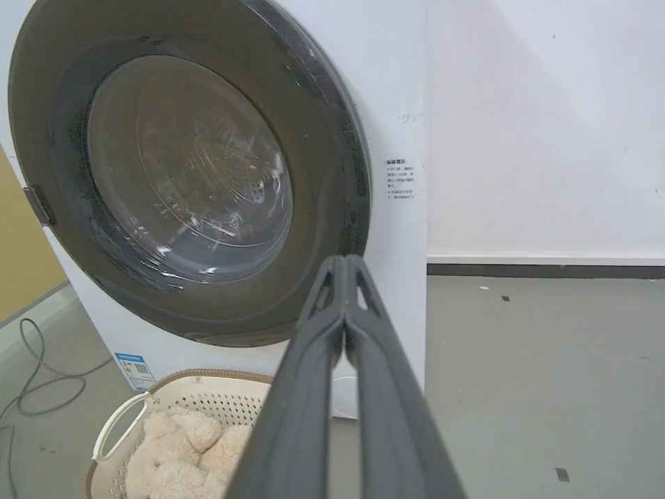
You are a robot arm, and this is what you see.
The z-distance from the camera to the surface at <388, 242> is 16.6 inches.
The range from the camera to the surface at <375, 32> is 12.5 inches.
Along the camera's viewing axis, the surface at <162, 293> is 20.6 inches out.
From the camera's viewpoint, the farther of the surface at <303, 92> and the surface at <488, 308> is the surface at <488, 308>.
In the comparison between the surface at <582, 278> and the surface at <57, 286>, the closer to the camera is the surface at <582, 278>.
